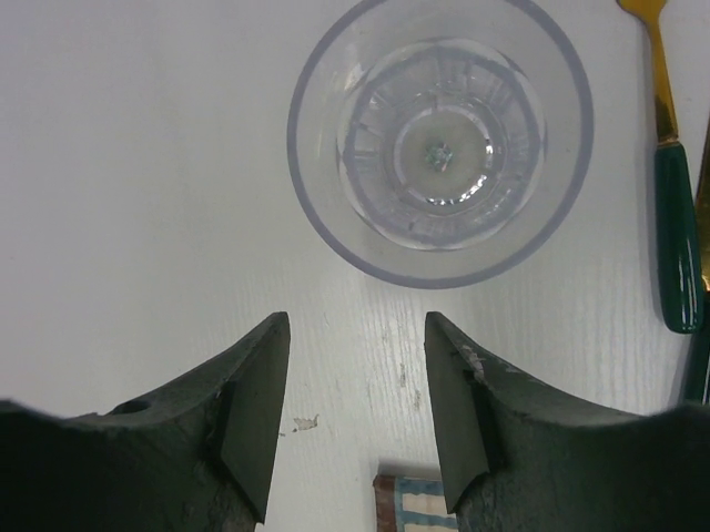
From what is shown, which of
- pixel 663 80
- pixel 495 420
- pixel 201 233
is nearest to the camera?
pixel 495 420

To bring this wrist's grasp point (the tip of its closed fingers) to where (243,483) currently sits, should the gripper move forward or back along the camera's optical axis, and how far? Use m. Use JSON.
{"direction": "back", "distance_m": 0.062}

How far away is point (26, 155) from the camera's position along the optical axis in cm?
25.1

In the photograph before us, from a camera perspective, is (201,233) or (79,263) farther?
(79,263)

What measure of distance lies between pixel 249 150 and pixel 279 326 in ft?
0.409

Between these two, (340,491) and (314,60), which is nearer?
(314,60)

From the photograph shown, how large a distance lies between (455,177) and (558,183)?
0.046 m

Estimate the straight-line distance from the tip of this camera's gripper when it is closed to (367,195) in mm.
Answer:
82

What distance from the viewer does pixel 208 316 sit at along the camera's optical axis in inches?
9.63

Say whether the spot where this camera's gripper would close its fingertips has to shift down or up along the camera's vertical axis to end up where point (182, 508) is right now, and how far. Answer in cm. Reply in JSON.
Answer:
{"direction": "down", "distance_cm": 1.7}

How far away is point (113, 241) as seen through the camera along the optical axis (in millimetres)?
249

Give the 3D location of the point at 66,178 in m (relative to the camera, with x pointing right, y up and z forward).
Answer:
(-0.172, 0.050, 0.248)

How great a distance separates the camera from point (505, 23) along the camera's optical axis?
0.609 feet

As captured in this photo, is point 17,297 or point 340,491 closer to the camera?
point 340,491

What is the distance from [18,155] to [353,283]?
8.43 inches

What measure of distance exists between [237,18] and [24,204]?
173mm

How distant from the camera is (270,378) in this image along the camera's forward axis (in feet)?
0.371

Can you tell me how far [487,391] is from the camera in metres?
0.081

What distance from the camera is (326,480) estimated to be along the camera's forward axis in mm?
248

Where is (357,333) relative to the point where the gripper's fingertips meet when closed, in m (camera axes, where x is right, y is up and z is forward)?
(0.000, -0.016, 0.078)

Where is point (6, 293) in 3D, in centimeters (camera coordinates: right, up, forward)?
(-22.9, -1.8, 27.5)

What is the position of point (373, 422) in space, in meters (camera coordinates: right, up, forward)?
(0.006, -0.086, 0.235)

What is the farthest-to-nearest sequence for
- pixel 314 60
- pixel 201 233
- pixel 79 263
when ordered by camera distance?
pixel 79 263
pixel 201 233
pixel 314 60

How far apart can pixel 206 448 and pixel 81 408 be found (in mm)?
271

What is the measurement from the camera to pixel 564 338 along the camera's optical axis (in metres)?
0.205

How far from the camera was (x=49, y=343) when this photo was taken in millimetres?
274

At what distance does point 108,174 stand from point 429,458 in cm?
23.7
